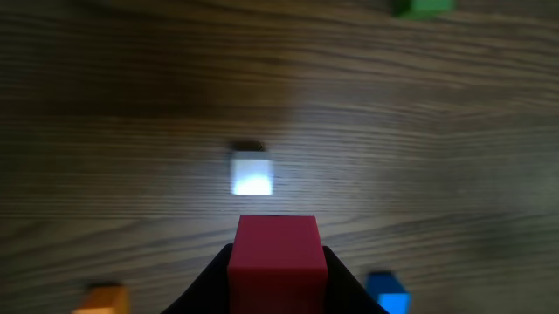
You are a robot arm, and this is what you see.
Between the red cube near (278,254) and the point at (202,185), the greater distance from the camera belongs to the point at (202,185).
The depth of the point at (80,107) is 199 mm.
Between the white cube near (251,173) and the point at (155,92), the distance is 91 mm.
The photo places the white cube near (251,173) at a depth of 209 mm.
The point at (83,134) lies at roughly 203 mm from the camera.
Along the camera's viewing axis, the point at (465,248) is 261 mm out.
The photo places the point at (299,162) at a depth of 225 mm.
